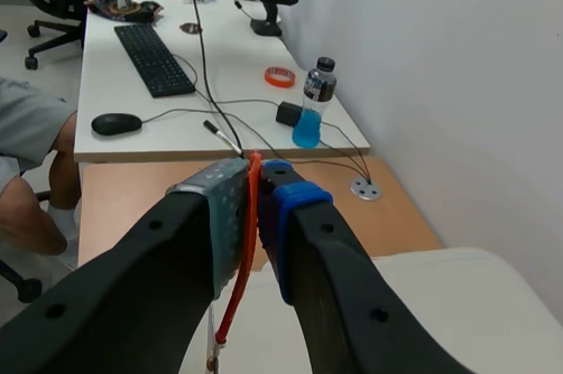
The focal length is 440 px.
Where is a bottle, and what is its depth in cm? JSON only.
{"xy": [321, 82], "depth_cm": 96.1}
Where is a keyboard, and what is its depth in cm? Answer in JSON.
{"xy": [162, 73], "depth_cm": 116.1}
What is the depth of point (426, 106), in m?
0.941
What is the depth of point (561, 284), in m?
0.669
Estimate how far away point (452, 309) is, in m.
0.524
